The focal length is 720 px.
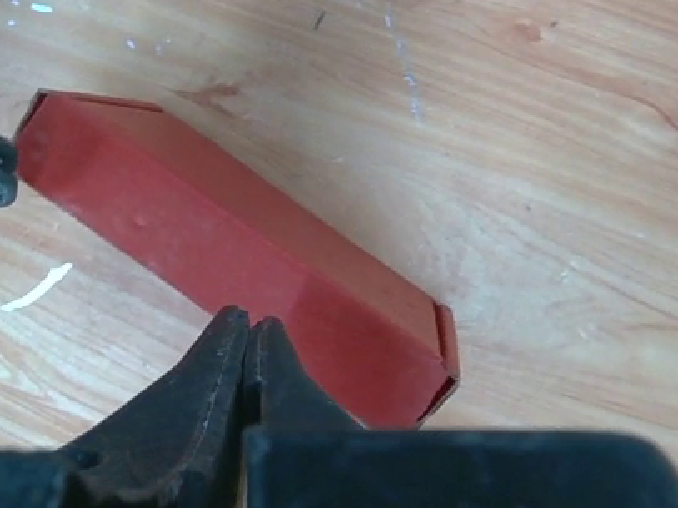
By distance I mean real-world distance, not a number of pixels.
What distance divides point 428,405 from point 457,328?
82 millimetres

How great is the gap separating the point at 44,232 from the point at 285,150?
0.098 metres

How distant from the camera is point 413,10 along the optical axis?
24.9cm

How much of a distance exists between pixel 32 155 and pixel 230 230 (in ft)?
0.181

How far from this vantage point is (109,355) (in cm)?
26.7

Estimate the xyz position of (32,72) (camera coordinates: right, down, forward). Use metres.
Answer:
(-0.116, -0.069, 0.260)

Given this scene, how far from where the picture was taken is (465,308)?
256 millimetres

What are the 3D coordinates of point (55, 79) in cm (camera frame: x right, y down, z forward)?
(-10.7, -6.6, 26.0)

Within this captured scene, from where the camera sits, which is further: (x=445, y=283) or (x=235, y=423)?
(x=445, y=283)

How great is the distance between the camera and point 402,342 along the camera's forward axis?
17.5 cm

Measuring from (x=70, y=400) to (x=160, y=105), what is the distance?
0.388 feet

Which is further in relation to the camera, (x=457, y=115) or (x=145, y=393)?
(x=457, y=115)

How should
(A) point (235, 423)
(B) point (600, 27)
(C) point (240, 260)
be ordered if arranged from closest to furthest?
(A) point (235, 423) < (C) point (240, 260) < (B) point (600, 27)

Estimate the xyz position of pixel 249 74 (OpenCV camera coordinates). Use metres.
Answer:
(-0.033, -0.065, 0.255)

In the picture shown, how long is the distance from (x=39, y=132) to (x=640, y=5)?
19.6 cm

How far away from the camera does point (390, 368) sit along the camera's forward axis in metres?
0.175

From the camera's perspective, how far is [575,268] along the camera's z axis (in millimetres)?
252

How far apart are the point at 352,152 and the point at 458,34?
54 mm

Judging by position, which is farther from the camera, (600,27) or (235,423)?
(600,27)

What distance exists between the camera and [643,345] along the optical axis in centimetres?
25.2

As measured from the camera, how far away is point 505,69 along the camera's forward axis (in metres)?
0.248

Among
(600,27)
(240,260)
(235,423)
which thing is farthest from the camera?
(600,27)

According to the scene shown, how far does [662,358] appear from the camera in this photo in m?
0.252
